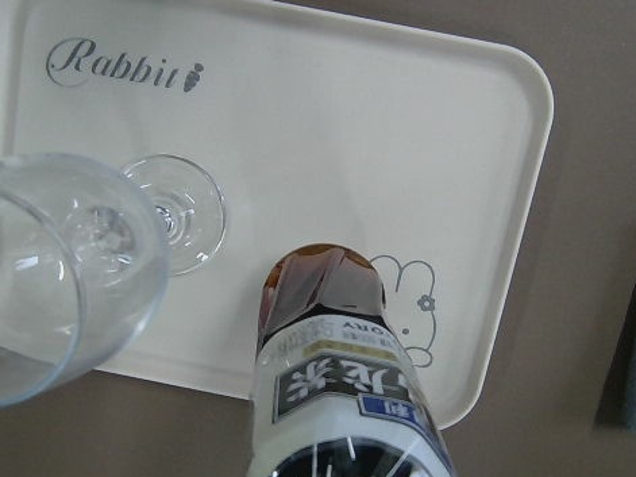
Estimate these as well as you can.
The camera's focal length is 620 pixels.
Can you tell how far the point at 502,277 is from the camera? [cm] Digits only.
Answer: 36.0
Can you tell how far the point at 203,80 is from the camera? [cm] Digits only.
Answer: 35.2
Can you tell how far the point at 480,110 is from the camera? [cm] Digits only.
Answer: 35.0
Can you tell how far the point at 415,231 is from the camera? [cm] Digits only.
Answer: 36.1
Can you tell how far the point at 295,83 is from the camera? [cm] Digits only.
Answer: 35.1
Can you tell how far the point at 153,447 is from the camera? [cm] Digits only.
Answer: 38.6
